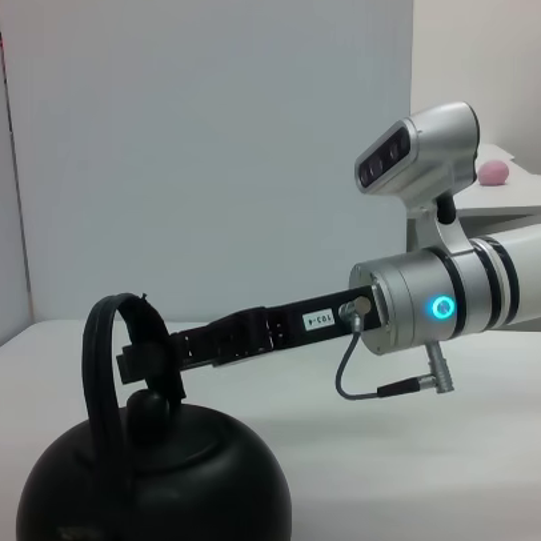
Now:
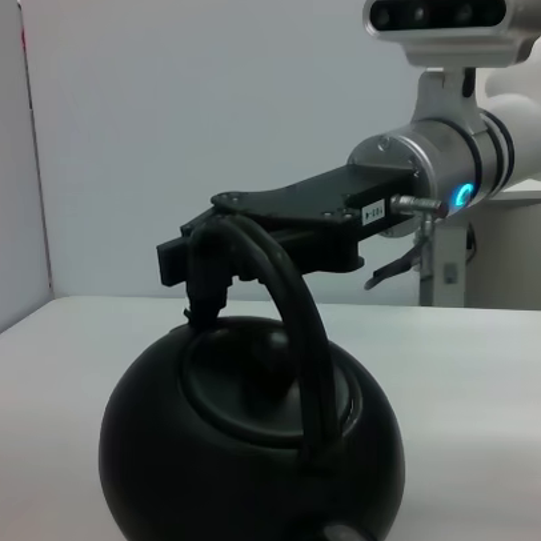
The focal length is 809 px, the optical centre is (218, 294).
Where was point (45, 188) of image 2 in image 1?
[25, 211]
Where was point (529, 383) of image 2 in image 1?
[516, 408]
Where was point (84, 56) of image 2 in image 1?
[64, 79]
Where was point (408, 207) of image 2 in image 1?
moved
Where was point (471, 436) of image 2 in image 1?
[461, 465]
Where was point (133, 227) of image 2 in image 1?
[115, 250]
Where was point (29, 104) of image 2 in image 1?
[9, 127]
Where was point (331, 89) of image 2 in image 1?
[313, 113]
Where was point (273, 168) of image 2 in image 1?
[256, 191]
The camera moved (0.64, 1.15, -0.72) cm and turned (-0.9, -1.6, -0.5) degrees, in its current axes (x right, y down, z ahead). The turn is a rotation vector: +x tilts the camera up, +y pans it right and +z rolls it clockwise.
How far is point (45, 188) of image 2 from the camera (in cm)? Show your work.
In image 1: (25, 211)
Lens distortion: small
With the camera's turn undone = (25, 211) rotated by (0.9, 1.6, 0.5) degrees = (49, 197)
Disparity in y = 197 - 188 = 9 px, too small to triangulate
Depth by eye ≈ 87.4 cm
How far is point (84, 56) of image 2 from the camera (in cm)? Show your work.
In image 1: (64, 79)
Lens distortion: small
With the camera's turn undone = (64, 79) rotated by (0.9, 1.6, 0.5) degrees = (89, 65)
Disparity in y = 65 - 56 = 9 px, too small to triangulate
Depth by eye ≈ 82.1 cm
